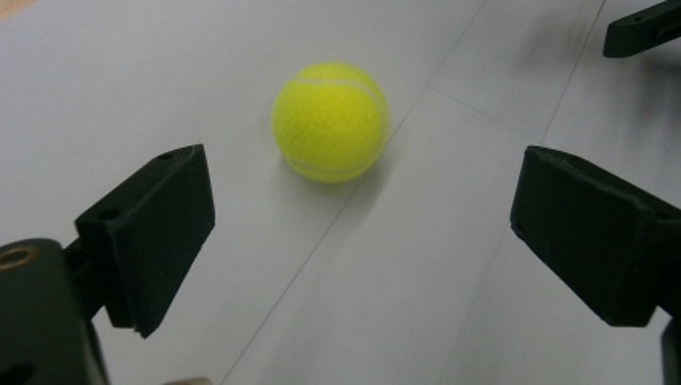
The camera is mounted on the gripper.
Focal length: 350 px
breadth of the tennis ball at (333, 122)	2.5 in
